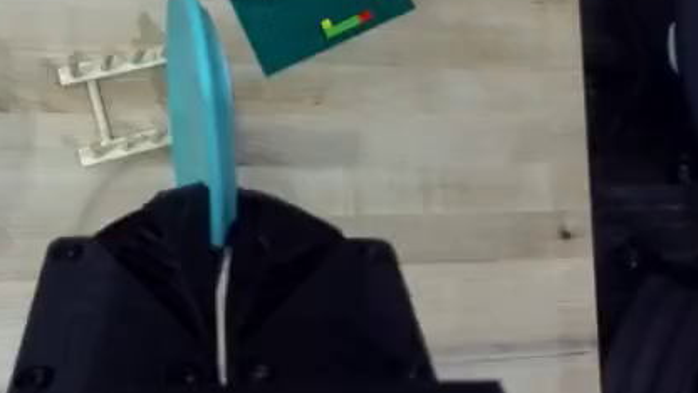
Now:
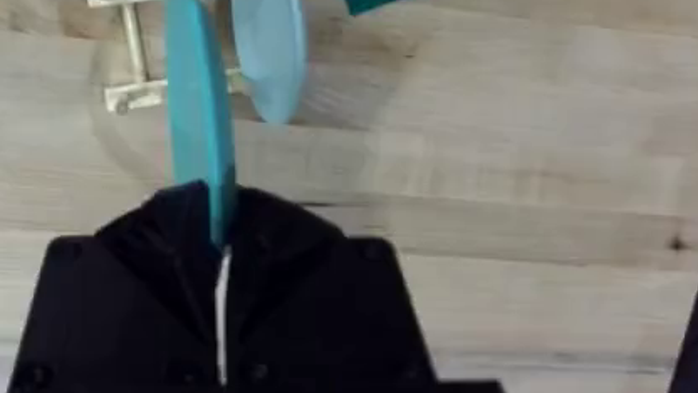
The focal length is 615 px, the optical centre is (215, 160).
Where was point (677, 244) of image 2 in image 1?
[565, 233]
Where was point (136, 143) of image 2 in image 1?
[107, 194]
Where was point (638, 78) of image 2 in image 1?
[495, 103]
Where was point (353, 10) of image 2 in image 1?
[267, 73]
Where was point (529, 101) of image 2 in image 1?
[417, 129]
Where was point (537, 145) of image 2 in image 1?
[432, 163]
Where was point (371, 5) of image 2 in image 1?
[280, 67]
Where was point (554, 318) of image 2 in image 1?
[483, 311]
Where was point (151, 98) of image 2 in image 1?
[116, 152]
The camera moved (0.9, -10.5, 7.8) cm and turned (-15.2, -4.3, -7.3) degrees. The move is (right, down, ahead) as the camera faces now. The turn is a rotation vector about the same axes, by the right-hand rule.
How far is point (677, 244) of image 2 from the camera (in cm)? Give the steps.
Match in image 1: (565, 233)
Lens distortion: small
Corrected for the turn = (565, 233) rotated by (15.2, 4.3, 7.3) degrees = (624, 118)
Disparity in y = 118 - 244 = -126 px
Pixels from centre = 118 - 160 = -42 px
Depth = (focal length * move down - pixels from centre * move ahead) / disparity = (615 * (-10.5) - (-42) * 7.8) / (-126) = (-6457.5 - (-327.6)) / (-126) = -6129.9 / (-126) = 48.6 cm
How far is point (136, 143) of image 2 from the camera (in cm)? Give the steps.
Match in image 1: (107, 194)
Lens distortion: small
Corrected for the turn = (107, 194) rotated by (15.2, 4.3, 7.3) degrees = (159, 18)
Disparity in y = 18 - 143 = -125 px
Pixels from centre = 18 - 160 = -142 px
Depth = (focal length * move down - pixels from centre * move ahead) / disparity = (615 * (-10.5) - (-142) * 7.8) / (-125) = (-6457.5 - (-1107.6)) / (-125) = -5349.9 / (-125) = 42.8 cm
